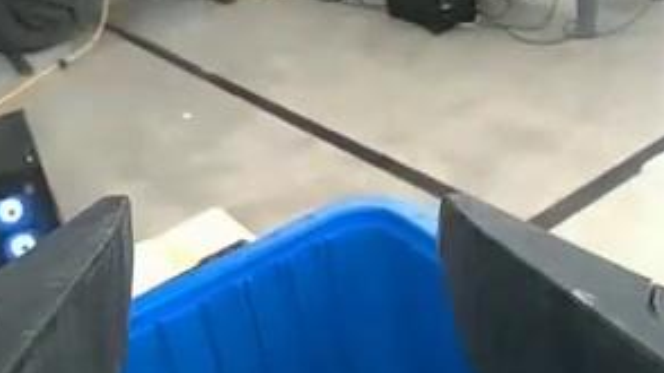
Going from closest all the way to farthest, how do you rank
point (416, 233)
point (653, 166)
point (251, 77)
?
point (416, 233) < point (653, 166) < point (251, 77)

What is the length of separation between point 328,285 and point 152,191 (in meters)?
2.225

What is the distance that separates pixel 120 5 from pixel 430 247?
4.738 meters

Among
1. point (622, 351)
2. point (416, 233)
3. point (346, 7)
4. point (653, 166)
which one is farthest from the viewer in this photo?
point (346, 7)

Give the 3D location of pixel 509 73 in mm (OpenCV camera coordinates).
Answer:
(698, -458, 3025)

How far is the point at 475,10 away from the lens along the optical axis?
3555 mm

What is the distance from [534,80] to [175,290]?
8.744 feet

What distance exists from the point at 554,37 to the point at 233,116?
4.665ft

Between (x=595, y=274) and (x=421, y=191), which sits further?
(x=421, y=191)

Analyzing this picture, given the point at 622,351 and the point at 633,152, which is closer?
the point at 622,351

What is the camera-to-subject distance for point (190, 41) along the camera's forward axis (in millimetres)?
3995

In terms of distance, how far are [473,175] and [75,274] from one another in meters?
2.419

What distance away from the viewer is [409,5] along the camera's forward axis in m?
3.602

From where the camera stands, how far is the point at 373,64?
3.335 metres

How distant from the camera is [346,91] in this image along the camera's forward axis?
314.0 cm

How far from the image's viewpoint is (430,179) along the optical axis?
8.048ft

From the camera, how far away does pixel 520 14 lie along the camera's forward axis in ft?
11.662

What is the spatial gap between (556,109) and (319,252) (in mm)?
2372

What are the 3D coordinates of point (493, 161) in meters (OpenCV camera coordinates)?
(0.516, -0.088, 2.496)

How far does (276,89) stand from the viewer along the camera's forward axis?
3.255 metres

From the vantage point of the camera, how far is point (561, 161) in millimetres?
2438

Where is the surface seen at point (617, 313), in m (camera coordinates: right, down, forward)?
(0.027, 0.012, 0.076)

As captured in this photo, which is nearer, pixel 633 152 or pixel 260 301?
pixel 260 301
